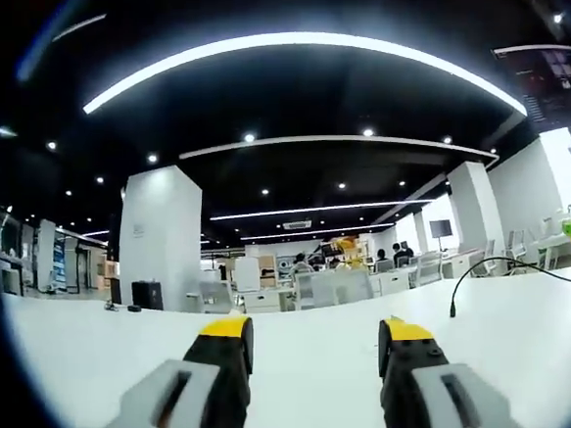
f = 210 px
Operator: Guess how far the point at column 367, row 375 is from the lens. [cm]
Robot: 23.8
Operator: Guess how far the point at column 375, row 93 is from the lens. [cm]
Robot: 215.8
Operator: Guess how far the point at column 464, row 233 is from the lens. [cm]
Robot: 301.7
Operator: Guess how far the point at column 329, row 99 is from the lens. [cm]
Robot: 233.2
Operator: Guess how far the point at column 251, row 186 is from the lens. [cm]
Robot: 439.5
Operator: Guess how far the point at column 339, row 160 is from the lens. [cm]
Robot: 362.1
